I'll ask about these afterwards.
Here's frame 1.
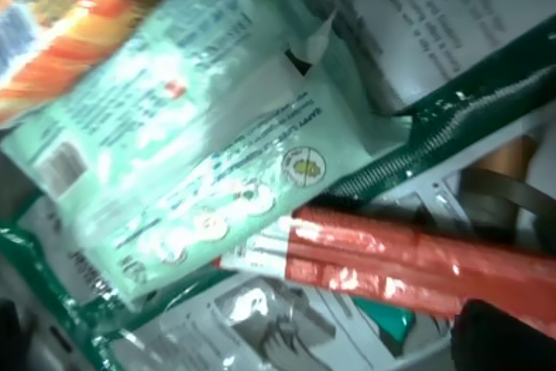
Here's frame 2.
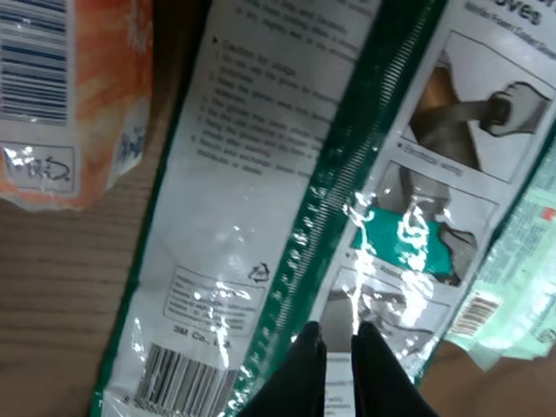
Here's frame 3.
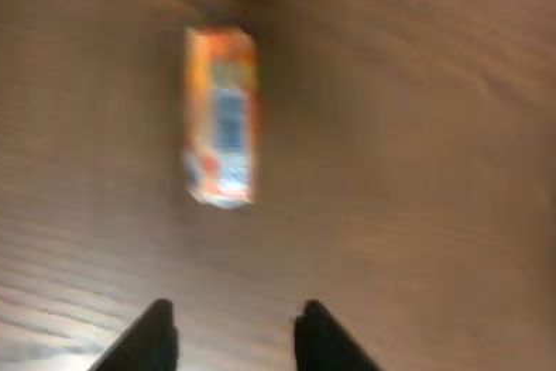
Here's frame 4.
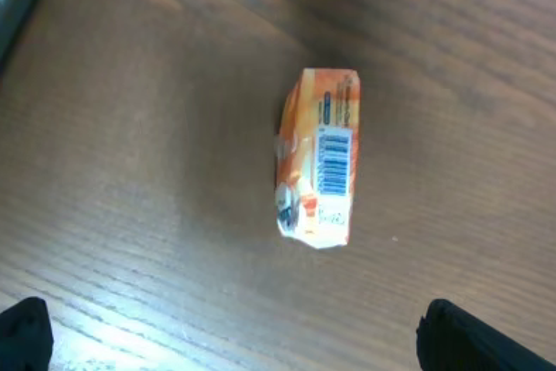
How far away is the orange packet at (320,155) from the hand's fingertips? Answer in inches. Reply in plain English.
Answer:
Close to 4.4 inches.
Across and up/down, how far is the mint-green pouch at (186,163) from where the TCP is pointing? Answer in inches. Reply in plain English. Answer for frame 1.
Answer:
0.5 inches left and 0.3 inches up in the gripper's own frame.
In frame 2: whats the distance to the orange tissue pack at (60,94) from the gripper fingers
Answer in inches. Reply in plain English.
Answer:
Something like 3.2 inches.
